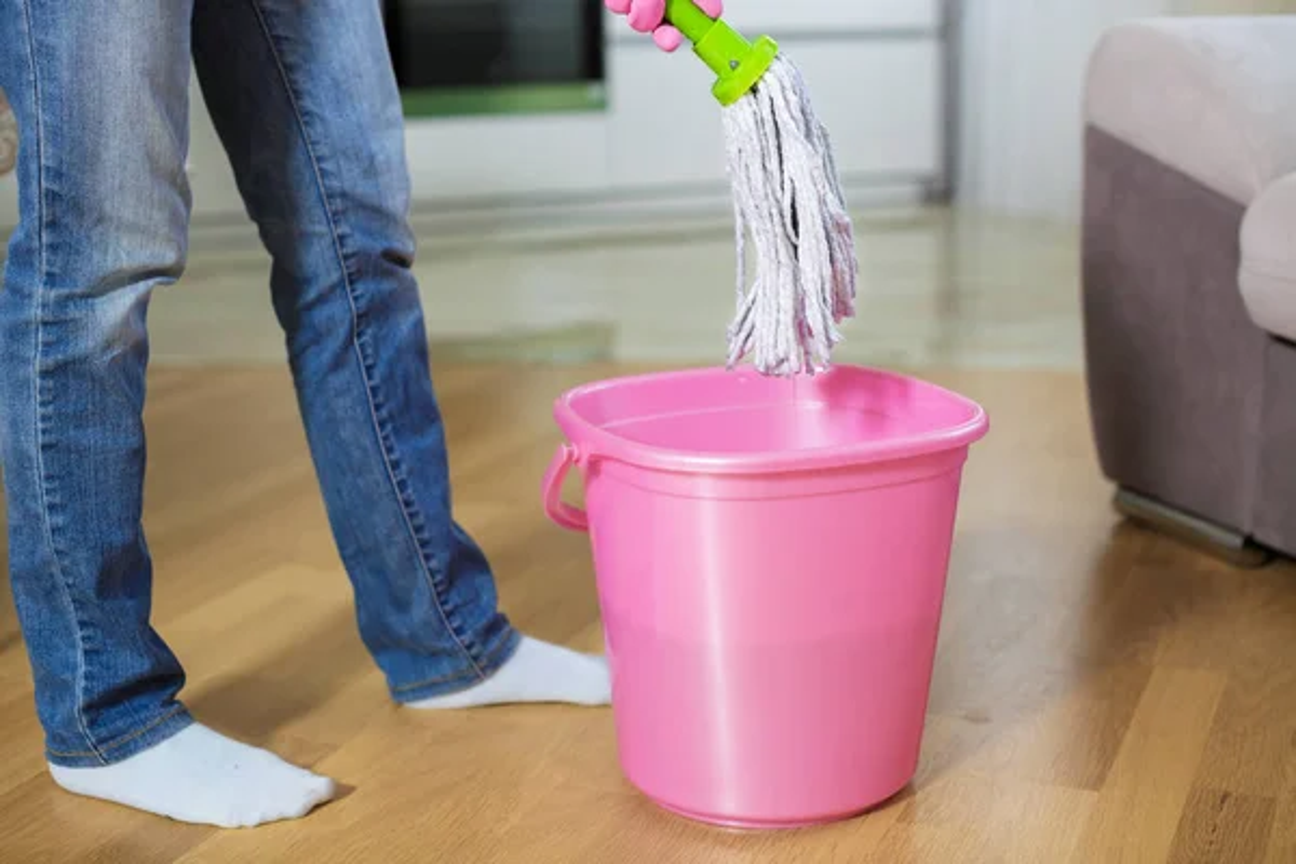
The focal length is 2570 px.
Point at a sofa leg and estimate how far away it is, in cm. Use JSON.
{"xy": [1191, 530], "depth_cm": 232.6}
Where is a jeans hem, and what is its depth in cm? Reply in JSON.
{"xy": [126, 744], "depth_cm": 179.1}
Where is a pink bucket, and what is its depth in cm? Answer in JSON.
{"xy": [770, 579], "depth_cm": 165.1}
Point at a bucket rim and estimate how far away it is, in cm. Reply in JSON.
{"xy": [761, 463], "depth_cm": 161.1}
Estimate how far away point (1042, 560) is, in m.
2.298
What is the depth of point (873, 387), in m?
1.835
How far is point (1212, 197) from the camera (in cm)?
223.7
